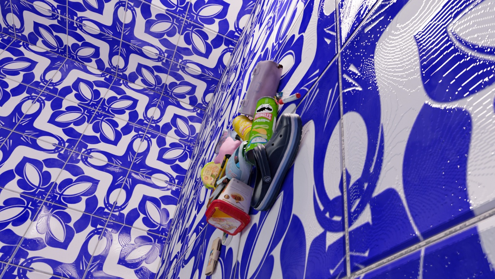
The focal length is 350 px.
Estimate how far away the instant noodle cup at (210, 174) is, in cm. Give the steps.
Edge pixels: (213, 161), (205, 187)
True span parallel to the image plane ~ 11.5 cm
Span in the image = sqrt((213 - 205)**2 + (187 - 161)**2) = 27 px
Distance from the camera = focal length * true span / span in the image = 350 * 11.5 / 27 = 149.1 cm
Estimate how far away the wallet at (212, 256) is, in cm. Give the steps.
Edge pixels: (218, 237), (208, 275)
True span parallel to the image plane ~ 13.0 cm
Span in the image = sqrt((218 - 208)**2 + (275 - 237)**2) = 39 px
Distance from the camera = focal length * true span / span in the image = 350 * 13.0 / 39 = 116.7 cm
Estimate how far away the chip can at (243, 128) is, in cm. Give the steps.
Edge pixels: (242, 115), (242, 140)
True span parallel to the image plane ~ 8.6 cm
Span in the image = 140 - 115 = 25 px
Distance from the camera = focal length * true span / span in the image = 350 * 8.6 / 25 = 120.4 cm
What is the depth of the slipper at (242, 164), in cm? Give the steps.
Edge pixels: (246, 141), (236, 178)
True span parallel to the image plane ~ 11.7 cm
Span in the image = sqrt((246 - 236)**2 + (178 - 141)**2) = 38 px
Distance from the camera = focal length * true span / span in the image = 350 * 11.7 / 38 = 107.8 cm
